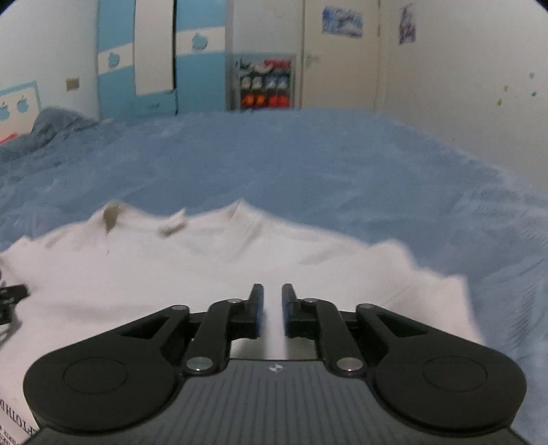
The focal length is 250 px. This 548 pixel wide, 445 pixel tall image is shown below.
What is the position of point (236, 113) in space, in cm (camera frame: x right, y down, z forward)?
(-15.5, -46.0, 91.9)

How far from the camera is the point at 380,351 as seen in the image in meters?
0.065

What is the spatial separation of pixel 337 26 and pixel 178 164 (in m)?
2.308

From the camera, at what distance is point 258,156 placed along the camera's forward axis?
17.29 inches

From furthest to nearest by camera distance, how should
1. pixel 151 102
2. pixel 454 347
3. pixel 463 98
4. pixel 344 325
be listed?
pixel 151 102
pixel 463 98
pixel 344 325
pixel 454 347

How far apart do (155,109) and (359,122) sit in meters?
1.596

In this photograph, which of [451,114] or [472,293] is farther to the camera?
[451,114]

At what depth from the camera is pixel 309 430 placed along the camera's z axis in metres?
0.038

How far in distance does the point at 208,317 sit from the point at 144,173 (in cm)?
40.6

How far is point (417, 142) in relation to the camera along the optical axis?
0.545 meters

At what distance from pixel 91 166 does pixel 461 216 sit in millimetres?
720

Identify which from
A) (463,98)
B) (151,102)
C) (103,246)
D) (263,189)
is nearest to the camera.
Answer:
(103,246)

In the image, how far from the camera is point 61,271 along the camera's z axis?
17.1 cm

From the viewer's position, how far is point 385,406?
4.2 cm

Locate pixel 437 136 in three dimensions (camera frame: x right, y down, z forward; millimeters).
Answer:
(1127, -671, 1461)

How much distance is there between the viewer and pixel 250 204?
0.289 meters

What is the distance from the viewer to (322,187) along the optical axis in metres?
0.326

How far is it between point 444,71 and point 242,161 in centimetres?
174.8

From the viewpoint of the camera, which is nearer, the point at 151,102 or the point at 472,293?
the point at 472,293

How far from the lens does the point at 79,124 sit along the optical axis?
82.6 cm

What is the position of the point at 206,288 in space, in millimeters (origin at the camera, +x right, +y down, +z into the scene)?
(-47, 38, 167)

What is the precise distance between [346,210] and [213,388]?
0.825 feet

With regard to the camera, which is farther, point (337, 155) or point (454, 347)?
point (337, 155)
